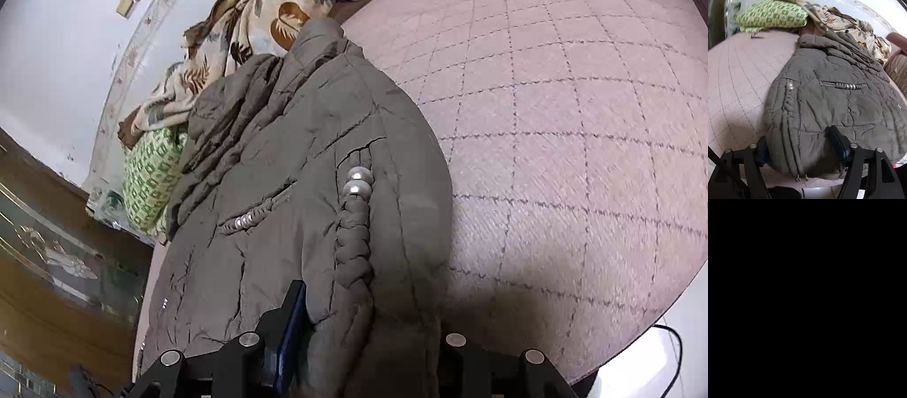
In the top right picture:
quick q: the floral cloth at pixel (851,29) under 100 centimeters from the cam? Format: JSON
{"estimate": true}
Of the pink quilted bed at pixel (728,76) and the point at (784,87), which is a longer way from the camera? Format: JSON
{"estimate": "pink quilted bed at pixel (728,76)"}
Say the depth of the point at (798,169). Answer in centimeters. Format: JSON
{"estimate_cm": 7.2}
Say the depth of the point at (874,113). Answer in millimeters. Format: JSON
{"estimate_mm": 139}
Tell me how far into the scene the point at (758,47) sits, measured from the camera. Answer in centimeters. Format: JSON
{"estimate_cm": 29.8}
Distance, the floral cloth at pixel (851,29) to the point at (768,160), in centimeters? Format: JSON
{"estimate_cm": 84.5}
